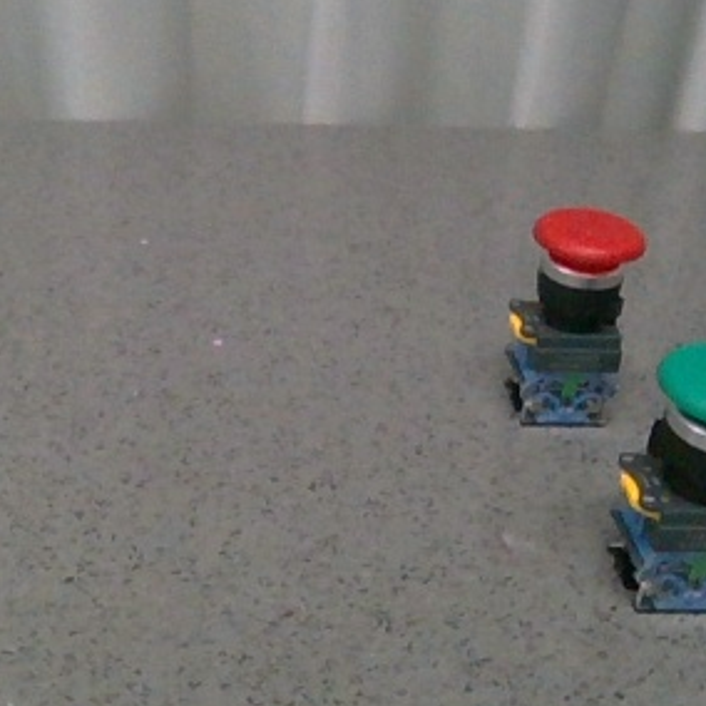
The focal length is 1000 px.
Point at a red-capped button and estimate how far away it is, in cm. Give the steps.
Location: (582, 237)
Edges: (538, 239), (645, 239)
Apparent size = 645 - 538 = 107 px
True size ~ 3.6 cm
Distance = focal length * true size / apparent size = 1000 * 3.6 / 107 = 33.6 cm
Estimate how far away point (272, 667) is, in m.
0.272
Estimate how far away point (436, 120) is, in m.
0.689
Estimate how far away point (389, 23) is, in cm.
65.2
